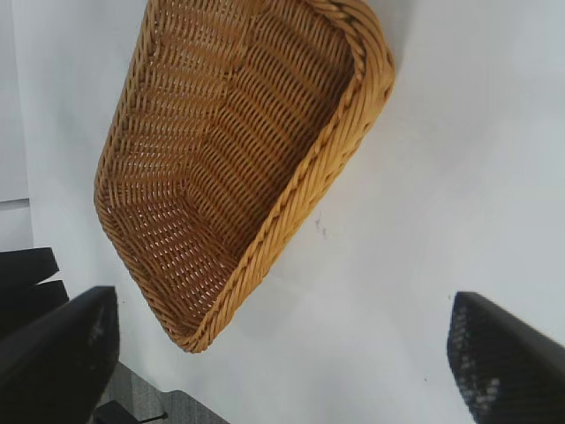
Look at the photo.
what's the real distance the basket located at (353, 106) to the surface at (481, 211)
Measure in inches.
around 4.2 inches
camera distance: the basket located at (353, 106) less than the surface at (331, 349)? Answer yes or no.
yes
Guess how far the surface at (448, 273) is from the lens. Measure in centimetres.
around 29.1 centimetres
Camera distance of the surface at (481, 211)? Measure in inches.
around 10.7 inches
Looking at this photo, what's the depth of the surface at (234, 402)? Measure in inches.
around 18.5 inches
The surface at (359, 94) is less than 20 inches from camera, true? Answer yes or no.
yes
